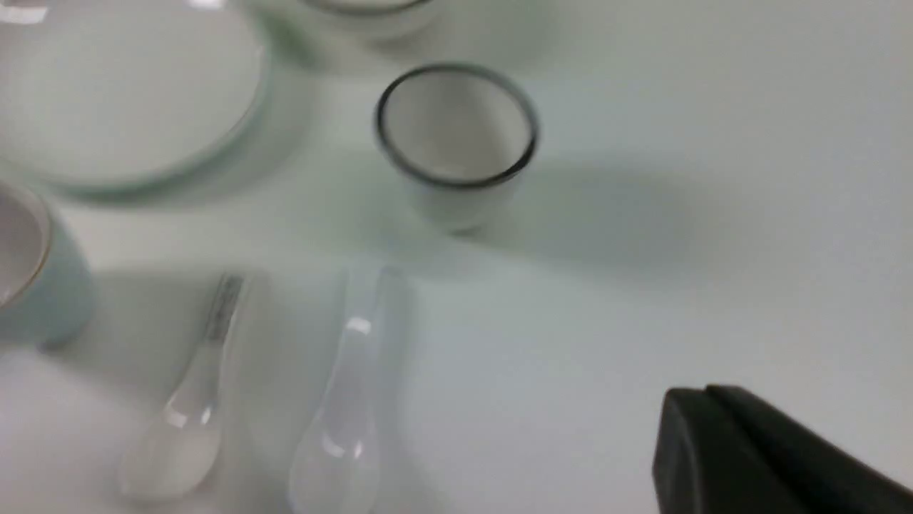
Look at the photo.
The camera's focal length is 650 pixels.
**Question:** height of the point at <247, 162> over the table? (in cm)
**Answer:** Approx. 0 cm.

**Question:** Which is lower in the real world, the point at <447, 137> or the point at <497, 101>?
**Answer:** The point at <447, 137>.

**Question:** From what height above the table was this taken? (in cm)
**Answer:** Approx. 33 cm.

